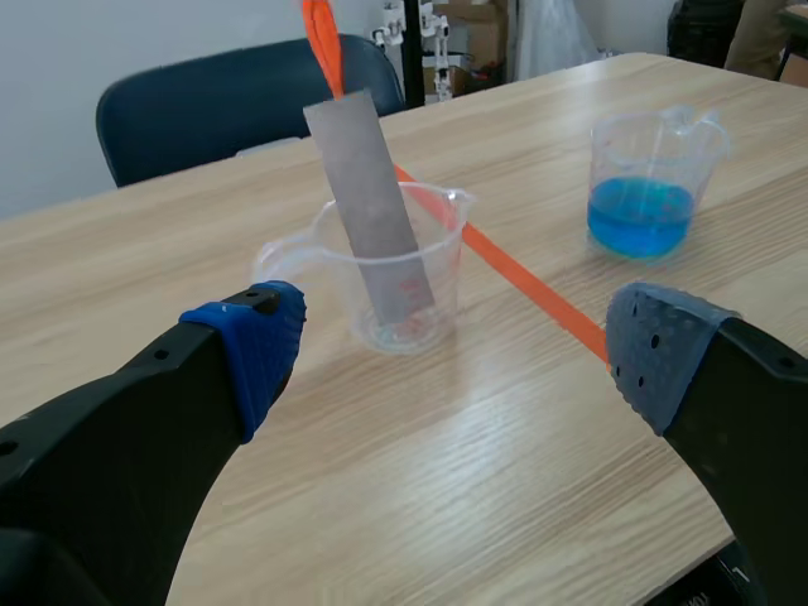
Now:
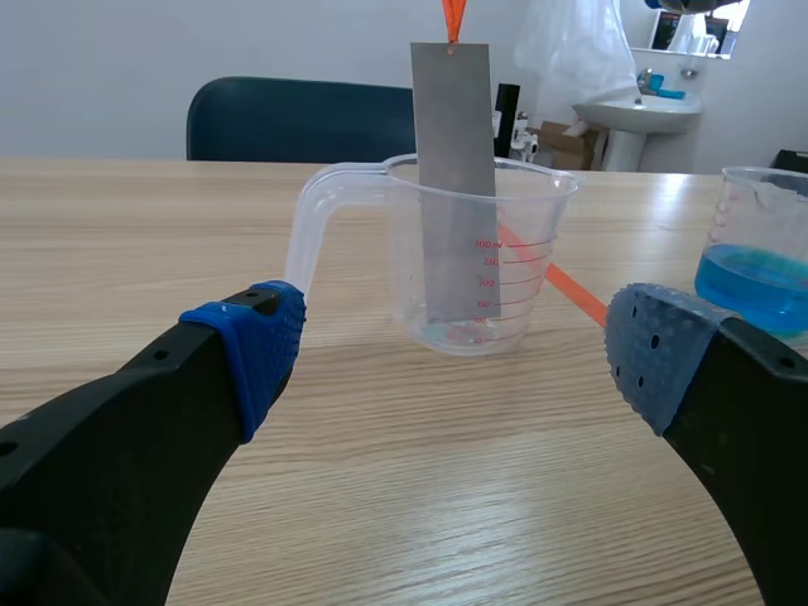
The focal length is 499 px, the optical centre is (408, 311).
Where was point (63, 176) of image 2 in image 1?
[12, 246]
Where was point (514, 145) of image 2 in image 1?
[425, 33]
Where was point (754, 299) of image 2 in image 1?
[630, 234]
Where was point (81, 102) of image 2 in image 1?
out of view
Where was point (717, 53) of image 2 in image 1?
out of view
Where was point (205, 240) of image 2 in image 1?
[173, 288]
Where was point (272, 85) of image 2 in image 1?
[167, 77]
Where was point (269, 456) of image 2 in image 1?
[296, 480]
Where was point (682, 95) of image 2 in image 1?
out of view
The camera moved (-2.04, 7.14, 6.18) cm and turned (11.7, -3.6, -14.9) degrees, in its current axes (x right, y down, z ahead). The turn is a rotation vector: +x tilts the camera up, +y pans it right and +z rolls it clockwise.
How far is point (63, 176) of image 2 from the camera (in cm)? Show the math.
Same point in image 1: (12, 246)
Lens distortion: small
Corrected for the turn = (12, 246) rotated by (-11.7, 3.6, 14.9) degrees = (84, 259)
Shift in y = 259 − 176 = 83 px
Pixels from centre = 259 − 311 = -52 px
Depth = (focal length × move down − pixels from centre × move ahead) / shift = (499 × 7.14 − (-52) × 6.18) / 83 = (3562.86 − (-321.36)) / 83 = 3884.22 / 83 = 46.8 cm
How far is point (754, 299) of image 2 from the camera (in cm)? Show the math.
Same point in image 1: (630, 234)
Lens distortion: small
Corrected for the turn = (630, 234) rotated by (-11.7, 3.6, 14.9) degrees = (668, 400)
Shift in y = 400 − 299 = 101 px
Pixels from centre = 400 − 311 = 89 px
Depth = (focal length × move down − pixels from centre × move ahead) / shift = (499 × 7.14 − 89 × 6.18) / 101 = (3562.86 − 550.02) / 101 = 3012.84 / 101 = 29.8 cm
